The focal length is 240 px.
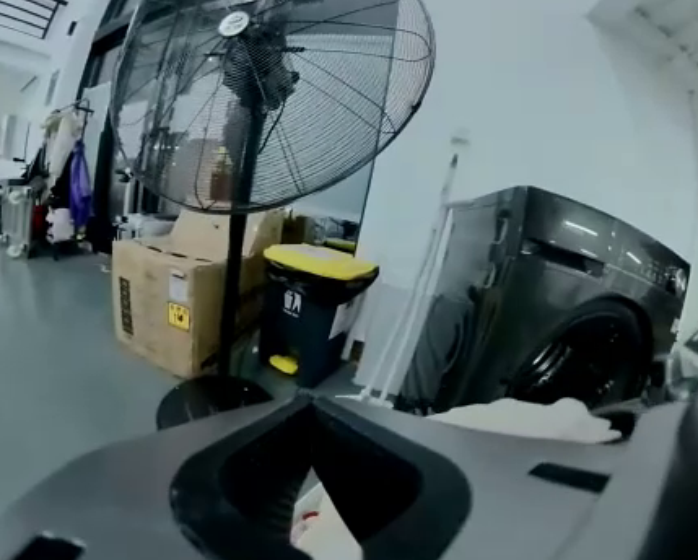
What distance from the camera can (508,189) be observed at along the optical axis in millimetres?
453

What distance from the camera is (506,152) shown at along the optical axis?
40.04 inches

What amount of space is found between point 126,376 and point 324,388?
2.715 ft

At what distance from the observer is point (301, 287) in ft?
2.932

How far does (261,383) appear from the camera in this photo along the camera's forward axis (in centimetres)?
94.4

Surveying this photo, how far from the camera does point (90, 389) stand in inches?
21.19

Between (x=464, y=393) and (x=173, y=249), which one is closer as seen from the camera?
(x=464, y=393)

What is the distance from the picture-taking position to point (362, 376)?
112.9 cm

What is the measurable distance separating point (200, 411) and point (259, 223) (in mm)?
803

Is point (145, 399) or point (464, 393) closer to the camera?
point (464, 393)

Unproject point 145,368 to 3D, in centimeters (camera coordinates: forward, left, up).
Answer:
(76.1, 80.7, -37.3)

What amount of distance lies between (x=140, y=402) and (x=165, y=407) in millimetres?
115

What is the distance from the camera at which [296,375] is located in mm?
1011

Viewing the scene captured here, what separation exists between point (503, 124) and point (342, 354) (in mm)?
1408

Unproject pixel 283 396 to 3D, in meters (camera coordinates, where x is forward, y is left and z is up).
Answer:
(0.912, 0.250, -0.471)

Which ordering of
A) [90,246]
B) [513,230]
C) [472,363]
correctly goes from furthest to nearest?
[90,246] > [472,363] > [513,230]

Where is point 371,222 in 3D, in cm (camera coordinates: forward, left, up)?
(115.2, -11.1, 27.2)

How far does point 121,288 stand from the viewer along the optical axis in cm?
74.1

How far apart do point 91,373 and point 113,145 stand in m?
2.354

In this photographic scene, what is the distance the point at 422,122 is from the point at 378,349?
1.065 metres

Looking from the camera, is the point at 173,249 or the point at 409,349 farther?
the point at 409,349

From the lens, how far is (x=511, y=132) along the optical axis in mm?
993

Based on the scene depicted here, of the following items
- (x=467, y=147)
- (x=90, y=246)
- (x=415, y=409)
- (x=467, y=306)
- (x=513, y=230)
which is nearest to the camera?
(x=513, y=230)
